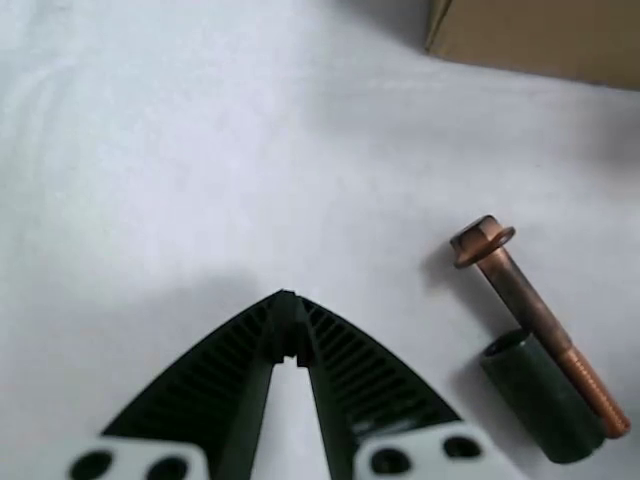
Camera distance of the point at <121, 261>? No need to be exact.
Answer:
148 mm
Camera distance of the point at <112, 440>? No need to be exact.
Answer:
76 mm
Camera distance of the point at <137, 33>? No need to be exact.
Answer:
172 mm
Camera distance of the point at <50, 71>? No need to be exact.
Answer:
166 mm
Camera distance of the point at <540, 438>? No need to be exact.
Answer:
132 mm
